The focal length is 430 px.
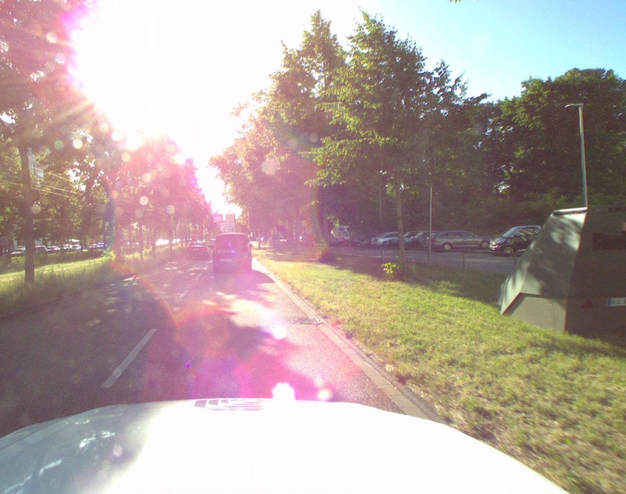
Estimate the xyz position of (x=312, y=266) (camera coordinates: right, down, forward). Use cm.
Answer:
(-24, 88, 2041)

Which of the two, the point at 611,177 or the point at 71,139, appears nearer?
the point at 71,139

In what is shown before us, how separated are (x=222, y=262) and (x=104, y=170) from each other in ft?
24.4

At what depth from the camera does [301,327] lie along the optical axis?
751 cm

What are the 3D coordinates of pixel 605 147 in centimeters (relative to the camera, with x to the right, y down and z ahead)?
(3966, -1394, 7001)

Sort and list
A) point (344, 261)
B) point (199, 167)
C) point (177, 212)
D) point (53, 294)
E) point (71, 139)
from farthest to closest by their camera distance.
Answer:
point (177, 212)
point (199, 167)
point (344, 261)
point (71, 139)
point (53, 294)

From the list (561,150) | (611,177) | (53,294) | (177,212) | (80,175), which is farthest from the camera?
(611,177)

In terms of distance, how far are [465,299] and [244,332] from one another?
4.77 m

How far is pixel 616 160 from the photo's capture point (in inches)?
2594

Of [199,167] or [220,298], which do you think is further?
[199,167]

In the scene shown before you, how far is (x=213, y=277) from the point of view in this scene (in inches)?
653

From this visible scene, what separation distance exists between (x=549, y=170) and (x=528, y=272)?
61850 mm

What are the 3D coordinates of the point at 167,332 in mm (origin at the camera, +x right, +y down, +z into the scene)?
(-2456, 1413, 6863)

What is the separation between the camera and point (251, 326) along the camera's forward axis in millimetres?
7445

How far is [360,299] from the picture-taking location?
9641 millimetres

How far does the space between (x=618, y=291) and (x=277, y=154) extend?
16.1 meters

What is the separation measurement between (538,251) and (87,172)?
1792 centimetres

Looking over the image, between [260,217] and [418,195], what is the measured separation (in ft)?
101

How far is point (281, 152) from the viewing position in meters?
22.9

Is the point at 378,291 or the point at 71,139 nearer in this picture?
the point at 378,291

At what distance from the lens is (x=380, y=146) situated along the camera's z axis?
37.2 ft

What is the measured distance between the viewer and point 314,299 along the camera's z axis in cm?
986

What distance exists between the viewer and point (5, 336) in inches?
246
